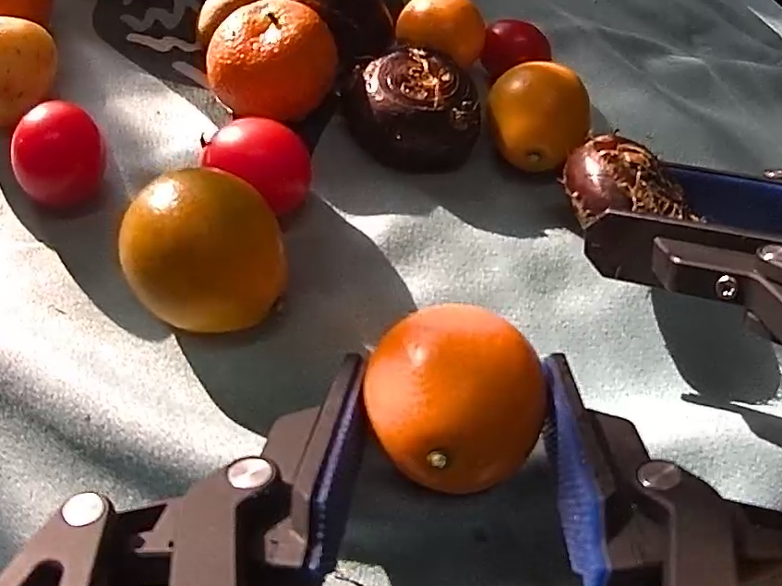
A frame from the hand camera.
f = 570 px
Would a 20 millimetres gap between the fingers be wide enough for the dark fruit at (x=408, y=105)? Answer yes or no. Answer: no
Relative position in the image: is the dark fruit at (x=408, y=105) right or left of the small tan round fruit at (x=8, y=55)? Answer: right
